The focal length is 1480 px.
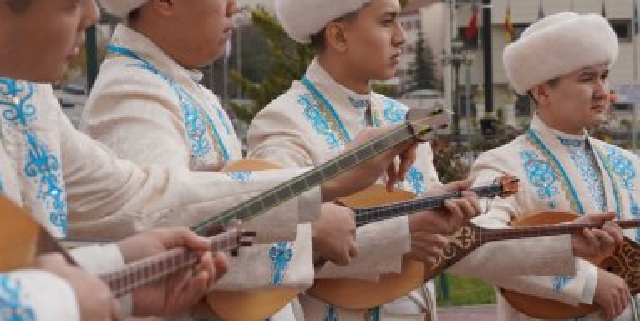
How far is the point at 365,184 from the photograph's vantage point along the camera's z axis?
4.48 m

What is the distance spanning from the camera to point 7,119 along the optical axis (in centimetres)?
334

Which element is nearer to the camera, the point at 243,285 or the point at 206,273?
the point at 206,273

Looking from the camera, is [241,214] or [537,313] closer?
[241,214]

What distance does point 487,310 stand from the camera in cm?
1364

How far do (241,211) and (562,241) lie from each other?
2.15 meters

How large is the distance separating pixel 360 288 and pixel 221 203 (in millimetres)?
1687

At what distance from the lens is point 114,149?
4.25 metres

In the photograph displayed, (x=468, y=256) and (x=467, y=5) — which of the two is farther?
(x=467, y=5)

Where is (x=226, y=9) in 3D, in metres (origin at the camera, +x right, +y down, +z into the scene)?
(-0.29, -0.48, 4.67)

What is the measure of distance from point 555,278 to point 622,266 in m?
0.39

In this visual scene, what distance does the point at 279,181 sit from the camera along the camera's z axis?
3.90m

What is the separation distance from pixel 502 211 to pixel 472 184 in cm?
55

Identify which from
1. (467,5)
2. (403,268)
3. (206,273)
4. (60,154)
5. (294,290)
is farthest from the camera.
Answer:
(467,5)

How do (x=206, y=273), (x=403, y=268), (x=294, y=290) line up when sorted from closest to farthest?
(x=206, y=273)
(x=294, y=290)
(x=403, y=268)

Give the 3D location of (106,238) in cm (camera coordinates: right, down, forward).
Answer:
(-53, 19, 372)

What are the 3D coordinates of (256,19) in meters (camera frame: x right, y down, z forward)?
(-0.86, -1.91, 20.08)

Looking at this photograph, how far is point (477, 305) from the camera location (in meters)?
13.9

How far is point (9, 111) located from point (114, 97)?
1.08m

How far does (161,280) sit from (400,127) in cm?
180

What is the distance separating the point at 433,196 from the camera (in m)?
5.07

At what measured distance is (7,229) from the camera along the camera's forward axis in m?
2.32

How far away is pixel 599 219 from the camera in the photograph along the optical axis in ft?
18.4
